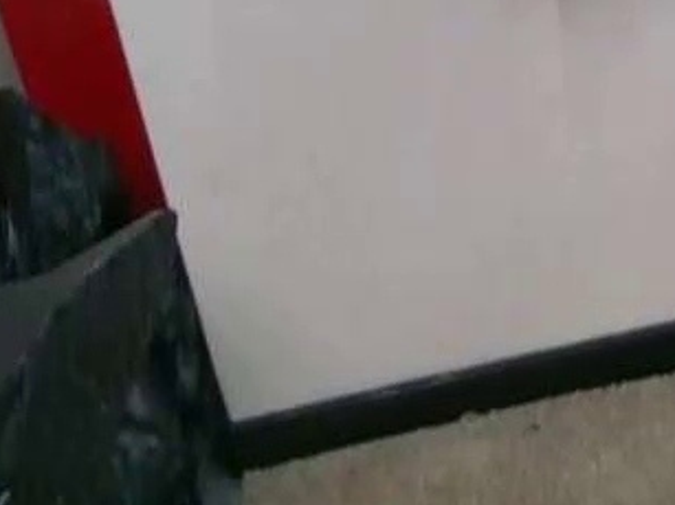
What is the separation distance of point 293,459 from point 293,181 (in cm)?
27.7

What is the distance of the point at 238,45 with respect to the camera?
0.637 meters

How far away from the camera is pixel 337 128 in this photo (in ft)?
2.207

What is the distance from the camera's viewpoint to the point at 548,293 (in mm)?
756

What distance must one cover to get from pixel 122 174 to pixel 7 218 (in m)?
0.161

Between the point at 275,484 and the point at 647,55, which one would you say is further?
the point at 275,484

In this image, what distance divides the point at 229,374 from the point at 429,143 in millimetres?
297

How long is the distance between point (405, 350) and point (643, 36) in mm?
347

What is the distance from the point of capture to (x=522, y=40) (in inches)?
25.11

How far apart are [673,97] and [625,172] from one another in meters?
0.071

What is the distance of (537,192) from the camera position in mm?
705

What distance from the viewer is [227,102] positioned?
2.165 feet

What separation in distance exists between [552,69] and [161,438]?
454 mm

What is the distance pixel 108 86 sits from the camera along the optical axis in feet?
2.689

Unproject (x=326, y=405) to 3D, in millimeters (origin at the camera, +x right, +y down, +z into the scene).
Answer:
(-9, 131, 818)

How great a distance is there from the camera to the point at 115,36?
783 millimetres

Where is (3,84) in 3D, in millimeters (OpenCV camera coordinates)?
(-380, -145, 844)

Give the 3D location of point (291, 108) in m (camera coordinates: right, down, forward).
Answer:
(-0.040, -0.100, 0.663)

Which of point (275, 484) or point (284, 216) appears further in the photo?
point (275, 484)

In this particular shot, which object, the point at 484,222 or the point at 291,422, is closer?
the point at 484,222

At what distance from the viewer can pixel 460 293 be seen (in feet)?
2.478
